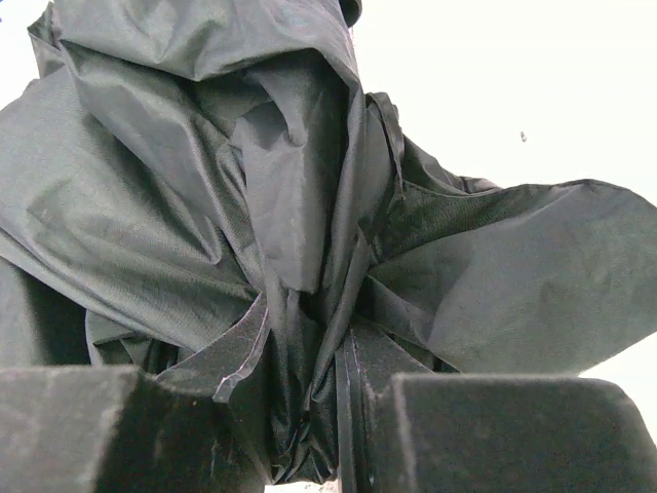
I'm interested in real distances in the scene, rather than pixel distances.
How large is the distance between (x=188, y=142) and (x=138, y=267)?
4.3 cm

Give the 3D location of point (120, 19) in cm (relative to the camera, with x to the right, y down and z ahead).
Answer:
(-6.7, -7.4, 12.7)

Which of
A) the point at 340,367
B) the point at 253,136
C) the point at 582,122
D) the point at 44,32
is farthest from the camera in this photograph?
the point at 582,122

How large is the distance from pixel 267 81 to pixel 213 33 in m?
0.024

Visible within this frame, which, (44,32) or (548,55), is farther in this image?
(548,55)

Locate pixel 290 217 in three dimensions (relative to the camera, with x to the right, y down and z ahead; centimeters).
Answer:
(-1.0, -0.8, 9.9)

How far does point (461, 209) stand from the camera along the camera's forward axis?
0.136 m

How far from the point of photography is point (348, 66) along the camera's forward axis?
0.105m

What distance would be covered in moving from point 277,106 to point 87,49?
0.249ft

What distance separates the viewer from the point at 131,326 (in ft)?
0.413

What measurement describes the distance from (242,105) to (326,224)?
5.3 centimetres

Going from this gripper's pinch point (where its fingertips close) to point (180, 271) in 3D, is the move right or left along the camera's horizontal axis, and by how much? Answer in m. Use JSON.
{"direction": "left", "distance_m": 0.042}

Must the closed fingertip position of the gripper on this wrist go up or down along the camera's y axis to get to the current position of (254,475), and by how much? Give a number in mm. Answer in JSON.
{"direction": "down", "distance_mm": 20}

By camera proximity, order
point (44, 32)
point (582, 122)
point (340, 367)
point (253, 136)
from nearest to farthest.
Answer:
point (340, 367) < point (253, 136) < point (44, 32) < point (582, 122)

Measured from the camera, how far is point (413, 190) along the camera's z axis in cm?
13.9

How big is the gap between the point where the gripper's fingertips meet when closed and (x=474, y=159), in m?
0.116

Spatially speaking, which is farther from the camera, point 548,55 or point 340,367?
point 548,55

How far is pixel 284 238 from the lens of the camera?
0.099 metres

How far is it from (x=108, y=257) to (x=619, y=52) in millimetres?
285

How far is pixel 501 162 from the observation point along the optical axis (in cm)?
20.3

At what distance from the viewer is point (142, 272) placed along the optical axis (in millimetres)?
127

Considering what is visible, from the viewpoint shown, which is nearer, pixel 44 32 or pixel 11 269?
pixel 11 269

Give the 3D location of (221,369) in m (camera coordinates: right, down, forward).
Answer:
(-0.021, 0.023, 0.078)

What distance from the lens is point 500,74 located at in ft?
0.731

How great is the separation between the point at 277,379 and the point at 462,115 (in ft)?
0.594

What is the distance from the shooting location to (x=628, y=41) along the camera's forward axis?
0.769 feet

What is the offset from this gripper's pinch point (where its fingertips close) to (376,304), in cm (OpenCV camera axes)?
(2.0, -0.3, -3.0)
